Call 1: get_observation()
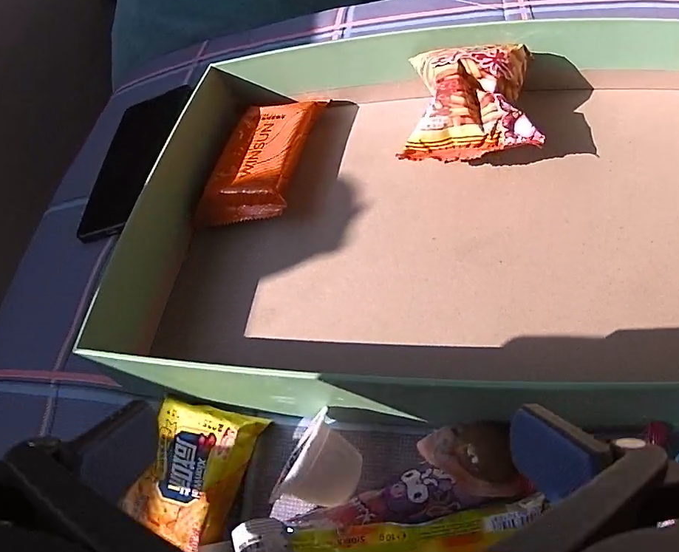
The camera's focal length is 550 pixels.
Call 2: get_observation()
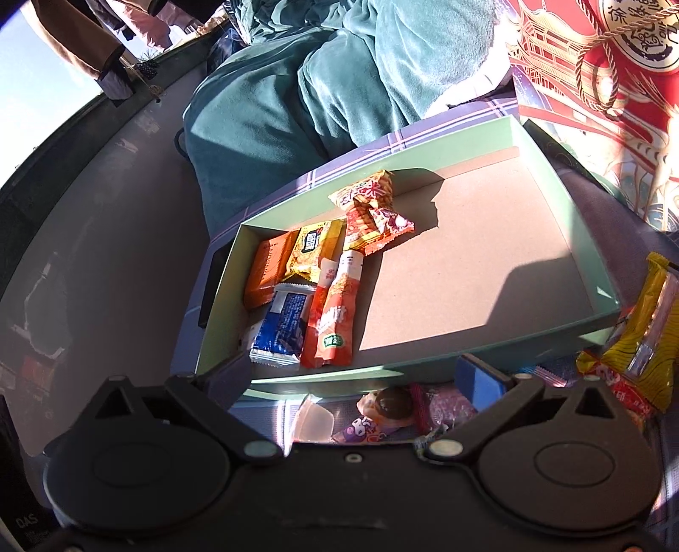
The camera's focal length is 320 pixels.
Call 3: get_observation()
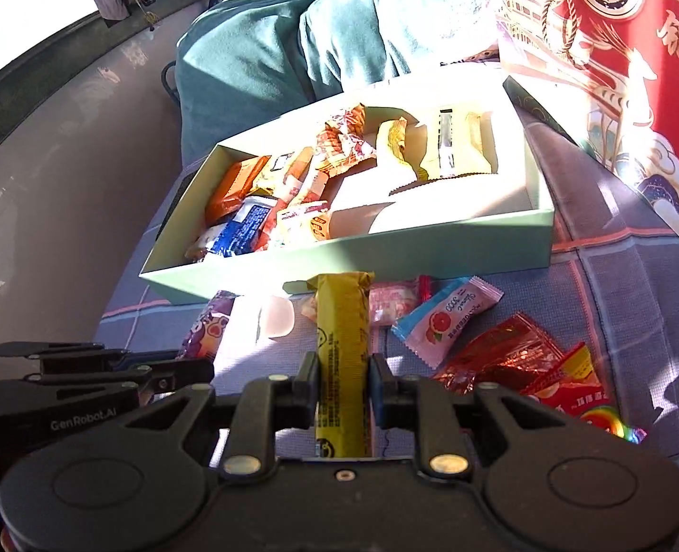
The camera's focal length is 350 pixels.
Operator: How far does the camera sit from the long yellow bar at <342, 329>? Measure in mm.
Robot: 135 millimeters.
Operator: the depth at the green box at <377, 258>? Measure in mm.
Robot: 245 millimeters.
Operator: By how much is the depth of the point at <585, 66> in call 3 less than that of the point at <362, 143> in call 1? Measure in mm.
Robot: 154 millimeters.
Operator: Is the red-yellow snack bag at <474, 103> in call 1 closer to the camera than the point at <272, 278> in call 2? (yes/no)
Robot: Yes.
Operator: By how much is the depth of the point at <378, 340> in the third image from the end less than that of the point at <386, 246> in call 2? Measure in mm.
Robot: 57 millimeters.
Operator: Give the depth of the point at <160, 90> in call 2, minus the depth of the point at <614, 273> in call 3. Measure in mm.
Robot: 767 millimeters.
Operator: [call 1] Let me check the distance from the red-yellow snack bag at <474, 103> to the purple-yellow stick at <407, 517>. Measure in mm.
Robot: 218 millimeters.
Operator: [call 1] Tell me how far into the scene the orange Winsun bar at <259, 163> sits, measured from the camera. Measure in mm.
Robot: 347 millimeters.
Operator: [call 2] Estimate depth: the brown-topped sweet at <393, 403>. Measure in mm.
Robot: 223 millimeters.
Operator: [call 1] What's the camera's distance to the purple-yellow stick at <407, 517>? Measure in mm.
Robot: 214 millimeters.
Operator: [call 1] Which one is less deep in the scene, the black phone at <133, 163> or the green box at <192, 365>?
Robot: The green box.
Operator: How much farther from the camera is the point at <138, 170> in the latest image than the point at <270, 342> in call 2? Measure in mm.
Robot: 811 millimeters.
